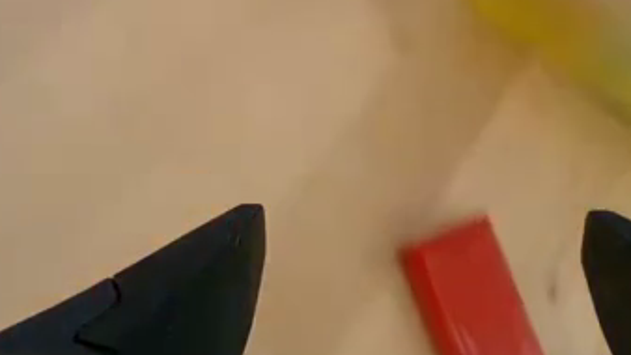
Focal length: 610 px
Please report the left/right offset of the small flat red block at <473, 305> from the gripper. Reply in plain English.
With respect to the gripper tips, the lateral displacement of the small flat red block at <473, 305> is 2.8 cm right.
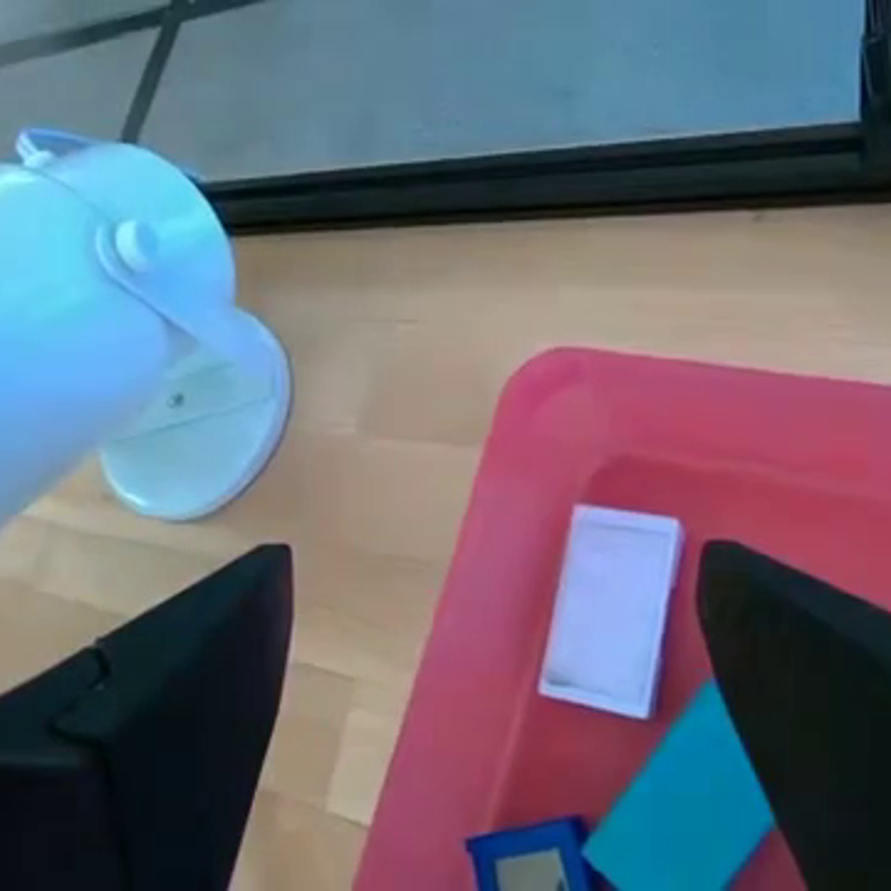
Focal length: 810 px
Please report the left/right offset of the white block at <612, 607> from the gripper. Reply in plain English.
With respect to the gripper tips, the lateral displacement of the white block at <612, 607> is 4.7 cm right.
